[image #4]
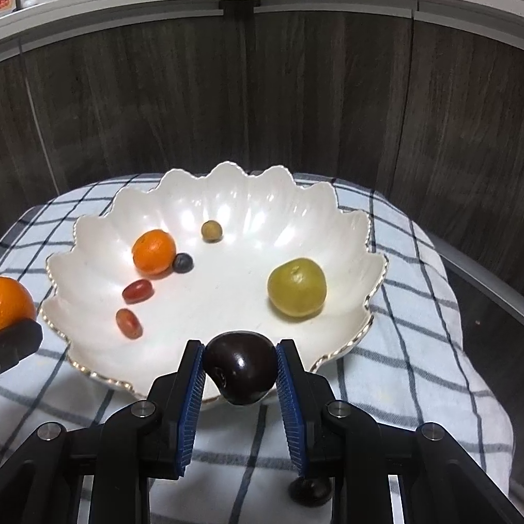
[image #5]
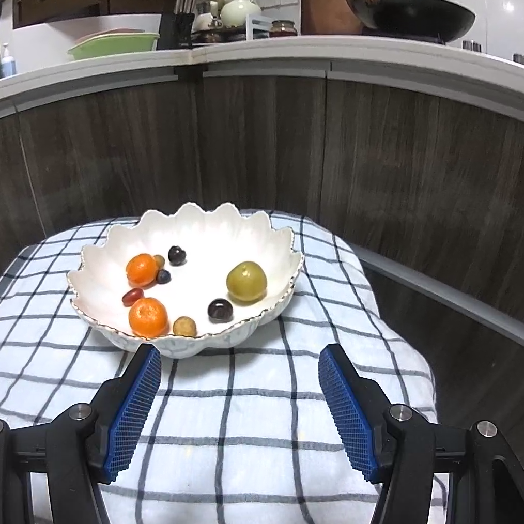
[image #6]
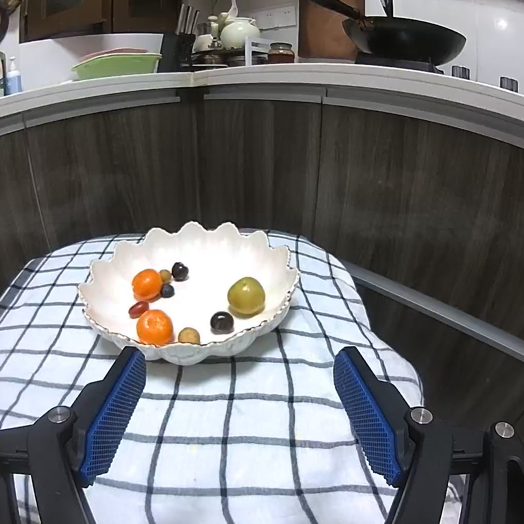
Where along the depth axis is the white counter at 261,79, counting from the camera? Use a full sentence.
The picture puts the white counter at 261,79 at a depth of 0.572 m.
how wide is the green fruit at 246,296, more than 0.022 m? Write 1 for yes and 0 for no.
1
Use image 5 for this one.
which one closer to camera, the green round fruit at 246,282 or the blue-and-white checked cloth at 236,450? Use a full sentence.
Of the two, the green round fruit at 246,282 and the blue-and-white checked cloth at 236,450, the one nearest the camera is the blue-and-white checked cloth.
